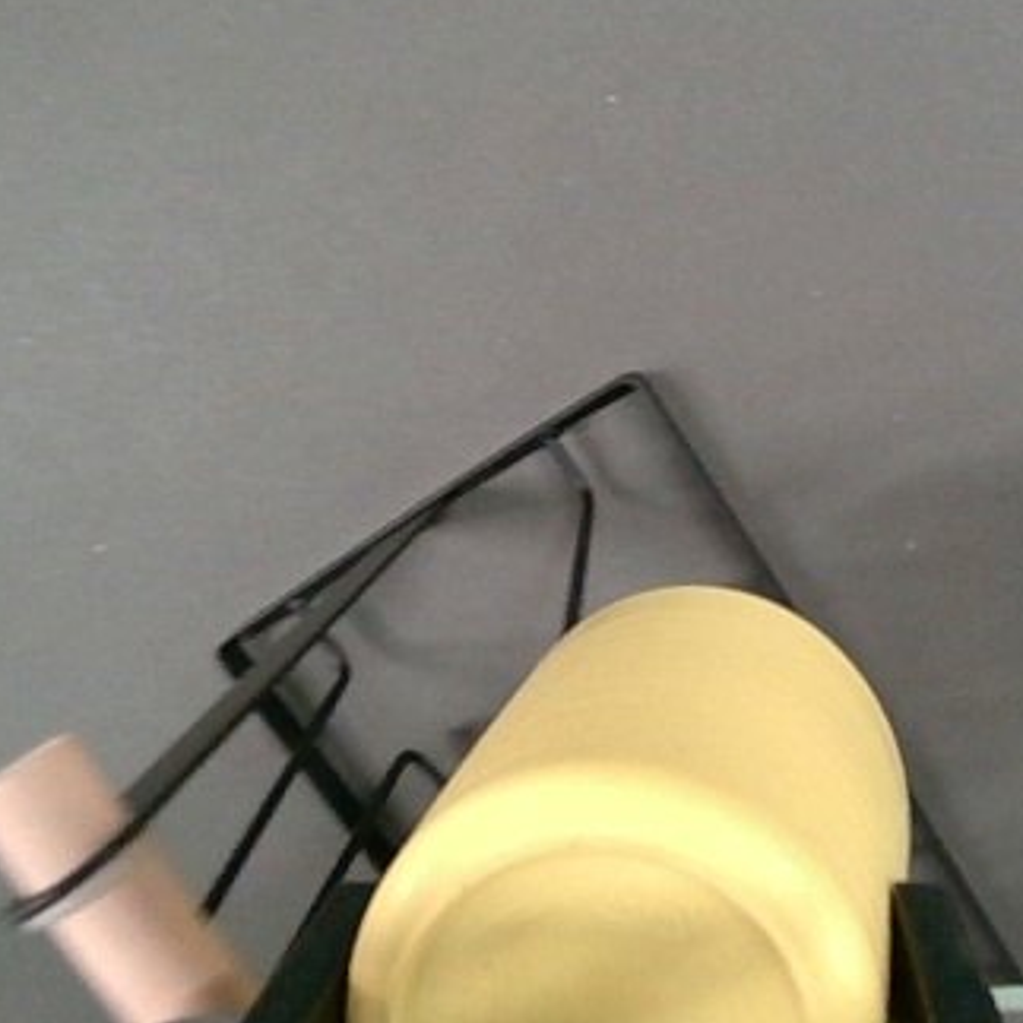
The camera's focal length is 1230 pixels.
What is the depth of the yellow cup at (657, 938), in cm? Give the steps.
True size ≈ 5.5 cm
Opposite edges: (372, 900), (887, 970)
Size in the image = √((887 - 372)² + (970 - 900)²) = 520 px
Distance from the camera = focal length · true size / size in the image = 1230 · 5.5 / 520 = 13.0 cm
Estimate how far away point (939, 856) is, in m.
0.33
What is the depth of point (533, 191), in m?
0.29
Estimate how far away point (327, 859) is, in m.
0.33
